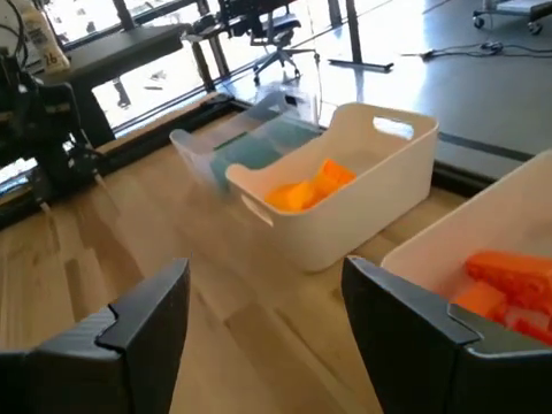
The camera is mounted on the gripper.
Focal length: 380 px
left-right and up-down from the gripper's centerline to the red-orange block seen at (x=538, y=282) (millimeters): right: 179 and down: 69
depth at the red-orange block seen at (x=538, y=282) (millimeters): 231
